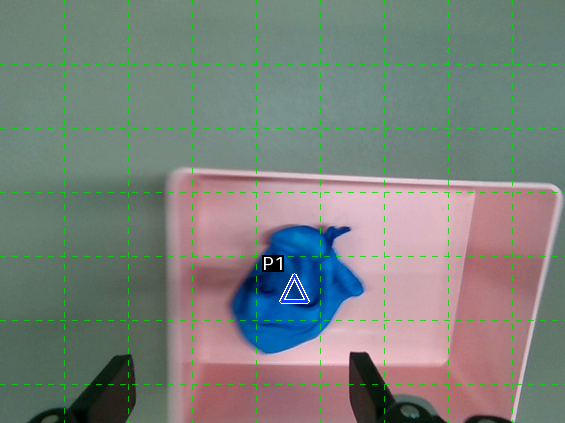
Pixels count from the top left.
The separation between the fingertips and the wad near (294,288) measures 20.9 cm.
